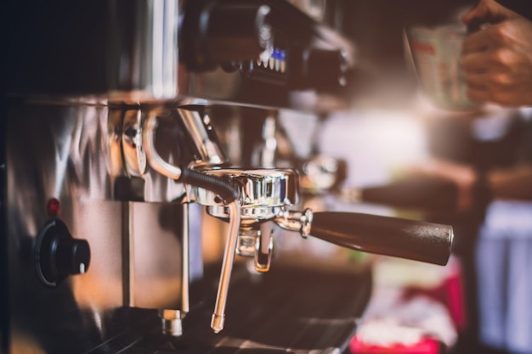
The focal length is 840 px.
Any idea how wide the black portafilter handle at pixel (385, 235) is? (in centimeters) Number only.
3.0

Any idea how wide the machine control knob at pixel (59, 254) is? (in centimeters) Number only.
4.8

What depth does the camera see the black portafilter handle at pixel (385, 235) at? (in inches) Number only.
26.5

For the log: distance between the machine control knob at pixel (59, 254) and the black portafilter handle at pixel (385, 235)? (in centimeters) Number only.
25.6

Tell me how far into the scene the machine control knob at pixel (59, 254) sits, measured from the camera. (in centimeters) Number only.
65.3

